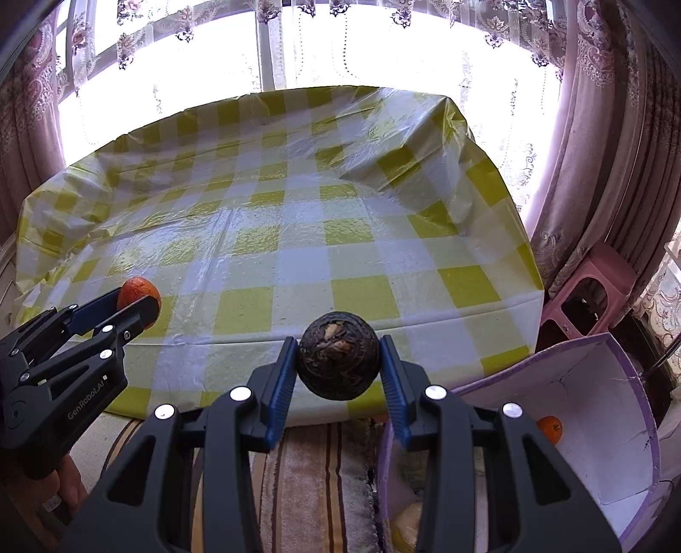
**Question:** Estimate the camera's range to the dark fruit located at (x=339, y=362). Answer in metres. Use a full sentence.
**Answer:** Measured from the camera, the dark fruit located at (x=339, y=362) is 0.103m away.

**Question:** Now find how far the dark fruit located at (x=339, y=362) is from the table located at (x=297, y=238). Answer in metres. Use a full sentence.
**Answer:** The real-world distance between the table located at (x=297, y=238) and the dark fruit located at (x=339, y=362) is approximately 0.231m.

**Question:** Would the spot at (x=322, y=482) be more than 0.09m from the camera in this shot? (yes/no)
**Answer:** Yes

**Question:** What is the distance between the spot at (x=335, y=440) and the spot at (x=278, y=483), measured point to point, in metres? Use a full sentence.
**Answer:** The segment joining the spot at (x=335, y=440) and the spot at (x=278, y=483) has a length of 0.063m.

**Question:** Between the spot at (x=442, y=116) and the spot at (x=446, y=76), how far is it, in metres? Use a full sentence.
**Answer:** The direct distance between the spot at (x=446, y=76) and the spot at (x=442, y=116) works out to 0.441m.

